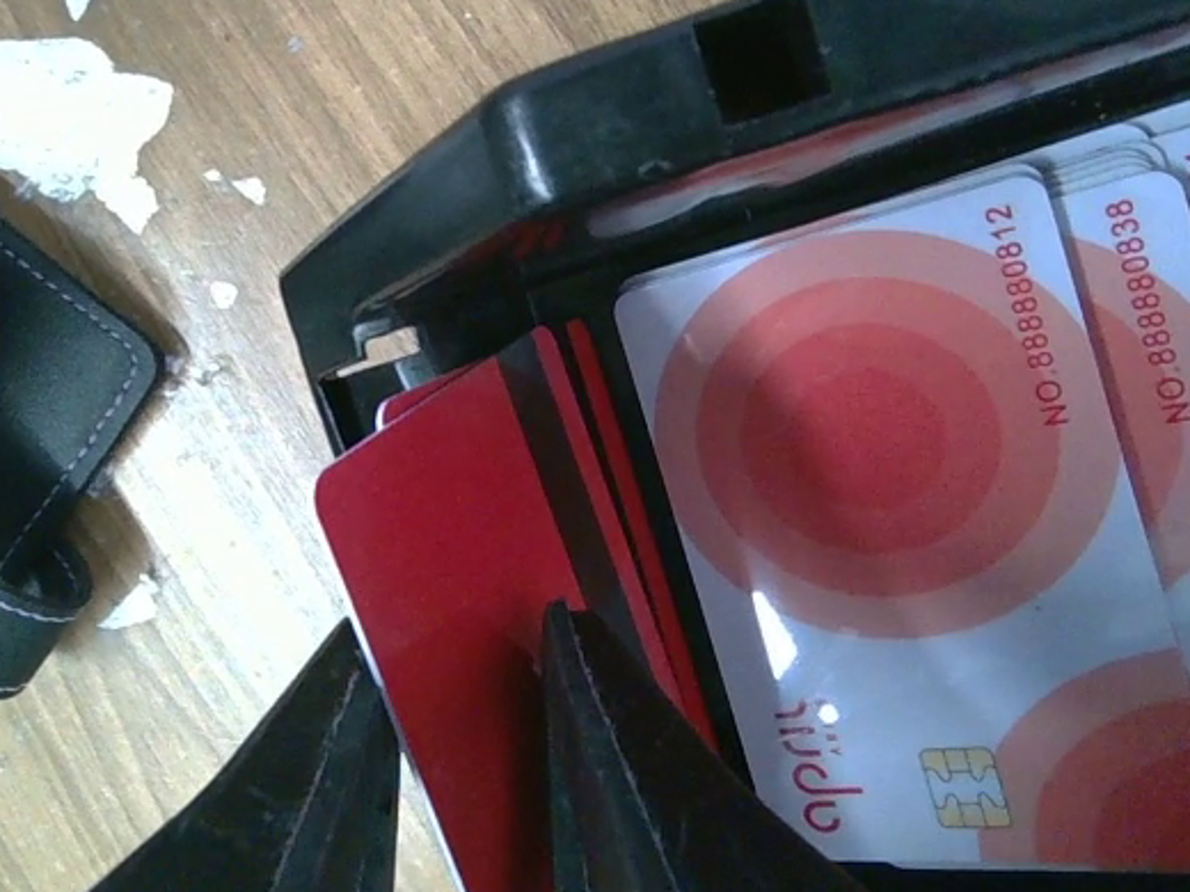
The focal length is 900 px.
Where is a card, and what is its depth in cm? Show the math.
Pixel: (870, 389)
Endpoints: (711, 628), (1136, 508)
Apparent span = √((1136 − 711)² + (628 − 508)²) = 442 px
True span ≈ 5.4 cm
Distance from the camera = focal length × true span / apparent span = 900 × 5.4 / 442 = 11.0 cm
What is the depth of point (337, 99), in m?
0.142
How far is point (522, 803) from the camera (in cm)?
8.6
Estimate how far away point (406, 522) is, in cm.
8.4
